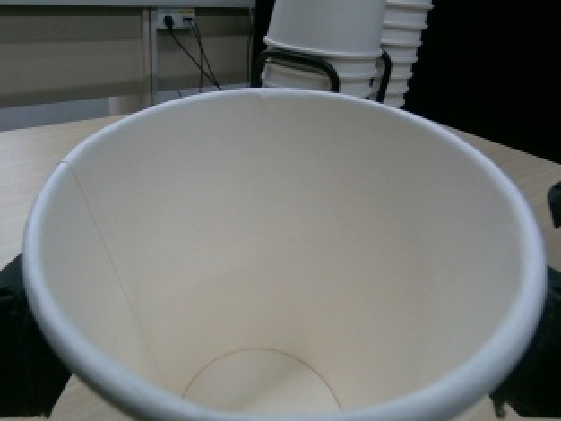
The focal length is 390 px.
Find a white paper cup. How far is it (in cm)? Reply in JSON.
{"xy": [284, 264], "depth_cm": 14.8}
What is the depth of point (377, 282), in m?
0.115
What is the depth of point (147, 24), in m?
1.601
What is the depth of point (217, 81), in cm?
187.5
